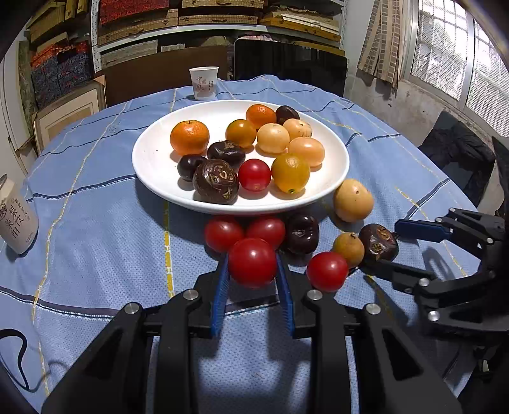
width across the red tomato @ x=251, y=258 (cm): 2.8
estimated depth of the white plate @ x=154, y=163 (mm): 201
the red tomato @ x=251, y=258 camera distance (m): 0.105
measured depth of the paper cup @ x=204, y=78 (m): 0.374
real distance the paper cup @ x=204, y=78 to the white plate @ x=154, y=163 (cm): 30.7
